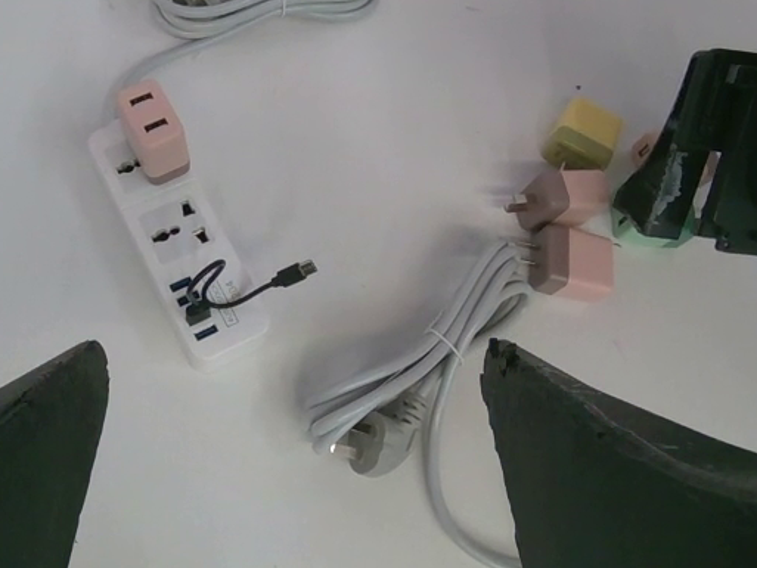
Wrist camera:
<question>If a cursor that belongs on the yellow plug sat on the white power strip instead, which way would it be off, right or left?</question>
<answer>left</answer>
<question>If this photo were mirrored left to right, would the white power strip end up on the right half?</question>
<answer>yes</answer>
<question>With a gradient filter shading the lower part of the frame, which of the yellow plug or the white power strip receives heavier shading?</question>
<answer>the white power strip</answer>
